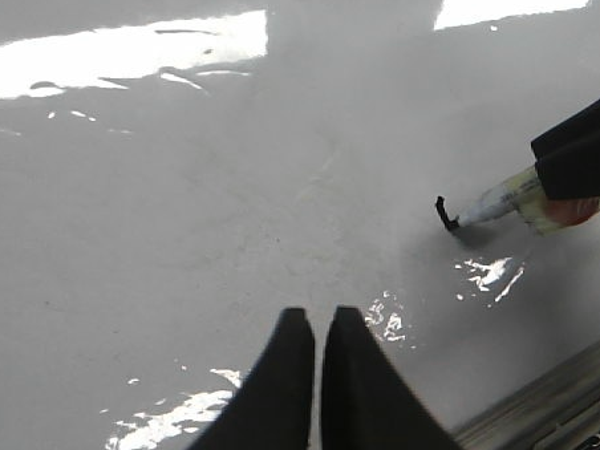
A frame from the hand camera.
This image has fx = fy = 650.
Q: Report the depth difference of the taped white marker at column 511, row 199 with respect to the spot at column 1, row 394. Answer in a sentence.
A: The range offset of the taped white marker at column 511, row 199 beyond the spot at column 1, row 394 is 9.5 centimetres.
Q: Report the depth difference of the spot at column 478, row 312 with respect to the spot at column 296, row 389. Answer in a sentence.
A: The range offset of the spot at column 478, row 312 beyond the spot at column 296, row 389 is 25.5 centimetres.
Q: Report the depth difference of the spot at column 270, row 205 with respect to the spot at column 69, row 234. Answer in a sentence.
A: The range offset of the spot at column 270, row 205 beyond the spot at column 69, row 234 is 4.2 centimetres.
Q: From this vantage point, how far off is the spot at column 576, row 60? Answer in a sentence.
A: The depth of the spot at column 576, row 60 is 43.1 centimetres.
